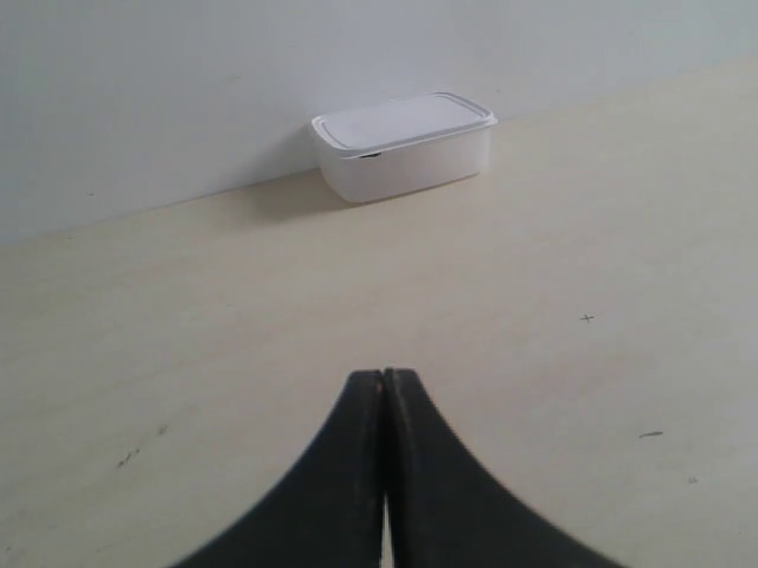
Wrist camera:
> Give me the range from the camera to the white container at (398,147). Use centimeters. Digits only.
58.0
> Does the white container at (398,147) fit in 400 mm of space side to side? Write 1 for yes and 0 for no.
1
